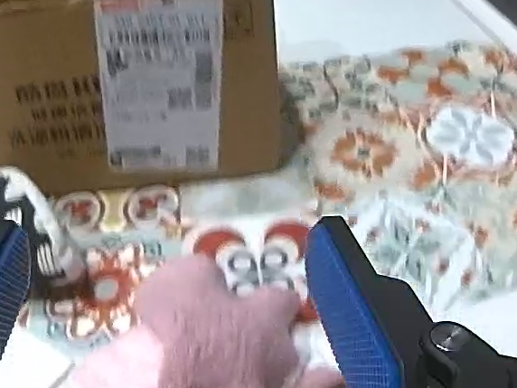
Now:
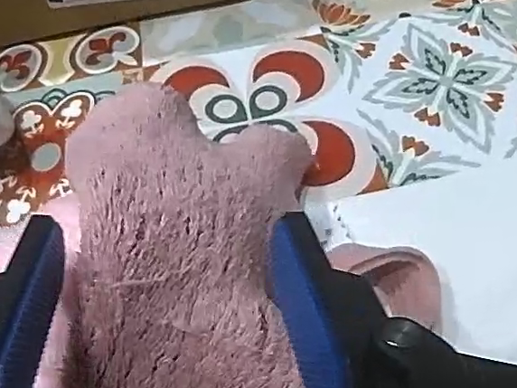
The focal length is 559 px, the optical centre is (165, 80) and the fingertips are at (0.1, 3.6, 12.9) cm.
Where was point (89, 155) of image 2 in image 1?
[164, 304]
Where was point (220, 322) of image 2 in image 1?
out of view
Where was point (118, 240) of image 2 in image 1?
[185, 359]
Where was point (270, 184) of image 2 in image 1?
[273, 324]
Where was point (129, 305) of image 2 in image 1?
out of view
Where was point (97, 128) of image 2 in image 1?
[165, 284]
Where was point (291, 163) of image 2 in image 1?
[288, 310]
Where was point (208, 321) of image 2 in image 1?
out of view
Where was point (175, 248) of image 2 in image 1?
[216, 363]
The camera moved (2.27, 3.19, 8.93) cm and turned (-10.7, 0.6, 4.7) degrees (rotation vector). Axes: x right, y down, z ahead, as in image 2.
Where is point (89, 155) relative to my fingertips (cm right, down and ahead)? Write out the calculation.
In image 1: (164, 304)
Lens distortion: significant, but it mostly cancels in the depth
With the camera's turn undone = (164, 304) rotated by (10.7, -0.6, -4.7) degrees = (172, 190)
Parallax in x = 172 - 89 = 83 px
Pixels from centre = 172 - 165 = 7 px
Depth = (focal length · move right - pixels from centre · move ahead) / parallax = (559 · 2.27 - 7 · 8.93) / 83 = (1268.93 - 62.51) / 83 = 1206.42 / 83 = 14.5 cm
Right of the camera = (x - centre x) · depth / focal length = (89 - 165) · 14.5 / 559 = -2.0 cm
Down from the camera = (y - centre y) · depth / focal length = (155 - 80) · 14.5 / 559 = 1.9 cm
From the fingertips = (right, down, depth) - fingertips = (-2.0, 1.9, 14.5) - (0.1, 3.6, 12.9) = (-2.1, -1.7, 1.6) cm
Between the fingers? no
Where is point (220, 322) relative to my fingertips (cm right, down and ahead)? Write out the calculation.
In image 1: out of view, so can't triangulate
Depth by eye ≈ 11.3 cm
Right of the camera ≈ 1.2 cm
Down from the camera ≈ 5.2 cm
From the fingertips = (right, down, depth) - fingertips = (1.2, 5.2, 11.3) - (0.1, 3.6, 12.9) = (1.1, 1.6, -1.6) cm
Between the fingers? maybe
